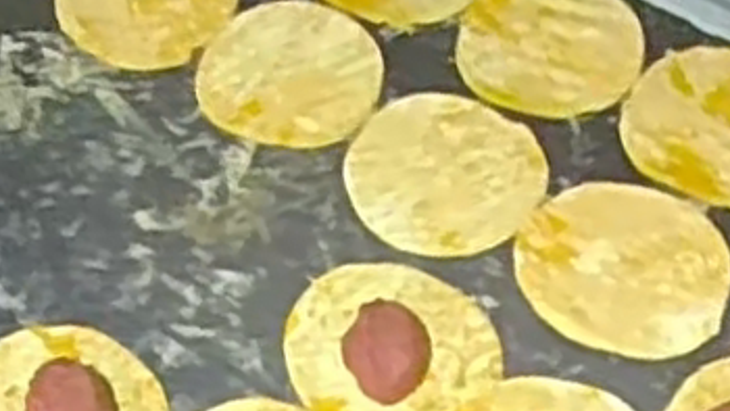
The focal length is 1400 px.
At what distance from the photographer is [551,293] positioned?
1.931 feet

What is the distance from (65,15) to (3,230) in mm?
127

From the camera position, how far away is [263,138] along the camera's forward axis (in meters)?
0.627

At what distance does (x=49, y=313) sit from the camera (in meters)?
0.566

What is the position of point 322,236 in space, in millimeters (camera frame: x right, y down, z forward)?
(-18, 13, 599)

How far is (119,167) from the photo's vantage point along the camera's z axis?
607 mm

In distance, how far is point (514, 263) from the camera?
595mm

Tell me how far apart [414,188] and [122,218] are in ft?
0.414

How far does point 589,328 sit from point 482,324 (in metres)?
0.042

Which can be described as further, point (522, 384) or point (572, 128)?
point (572, 128)

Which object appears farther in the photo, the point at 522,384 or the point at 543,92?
the point at 543,92

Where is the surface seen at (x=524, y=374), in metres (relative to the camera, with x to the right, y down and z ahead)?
(0.063, 0.067, 0.569)

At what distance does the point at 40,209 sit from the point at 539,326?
213 mm

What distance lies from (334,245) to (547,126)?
115 mm

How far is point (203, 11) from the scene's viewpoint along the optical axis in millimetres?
668

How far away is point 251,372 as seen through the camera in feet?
1.836

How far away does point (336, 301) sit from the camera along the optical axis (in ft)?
1.903

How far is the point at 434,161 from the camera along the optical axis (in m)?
0.624

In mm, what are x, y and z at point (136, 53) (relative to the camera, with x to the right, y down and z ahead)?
(-106, -71, 651)

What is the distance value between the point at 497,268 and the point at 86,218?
0.569ft
